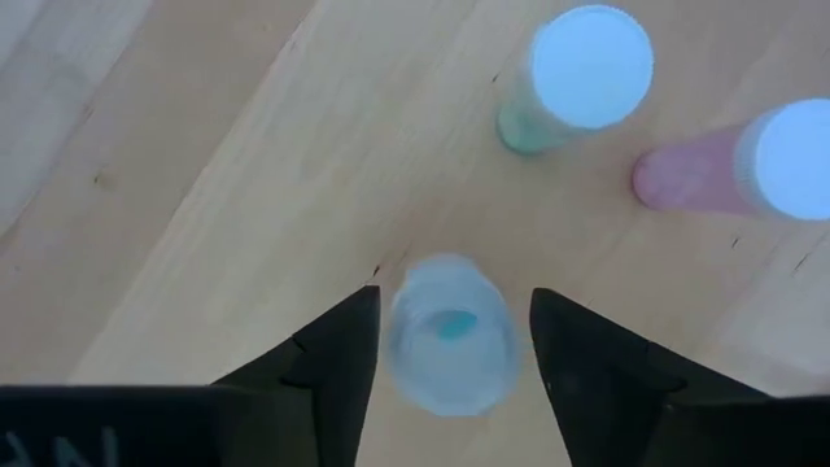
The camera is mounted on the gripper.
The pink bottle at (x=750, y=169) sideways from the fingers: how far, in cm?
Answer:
Estimate: 6.5 cm to the right.
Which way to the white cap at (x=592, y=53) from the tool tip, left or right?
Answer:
I'm going with right.
